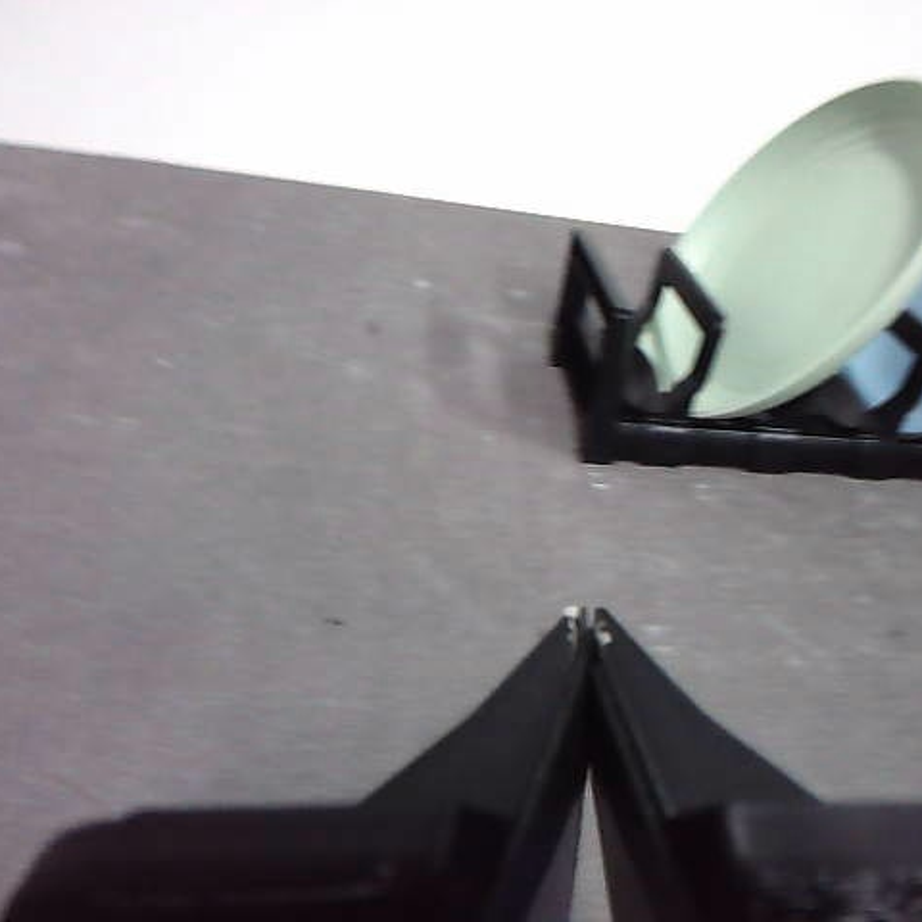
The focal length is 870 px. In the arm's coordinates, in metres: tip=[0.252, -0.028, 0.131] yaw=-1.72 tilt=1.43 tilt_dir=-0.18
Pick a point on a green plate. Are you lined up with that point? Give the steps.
Green plate: pixel (813, 241)
Going straight down, the gripper lands: below the picture
Offset right in the picture: about 0.129 m
Offset up in the picture: about 0.375 m
Picture right, in the arm's axes = (cos(yaw), sin(yaw)) = (cos(-1.72), sin(-1.72)) = (-0.149, -0.989)
Picture up, in the arm's axes = (-sin(yaw), cos(yaw)) = (0.989, -0.149)
Move = offset right * picture right + offset up * picture up = 0.129 * (-0.149, -0.989) + 0.375 * (0.989, -0.149) = (0.352, -0.183) m
New position = tip + move = (0.252, -0.028) + (0.352, -0.183) = (0.604, -0.211) m
Distance to move = sqrt(0.352^2 + (-0.183)^2) = 0.397 m
Lined up (within 0.02 m)? 0.397 >= 0.02, so no
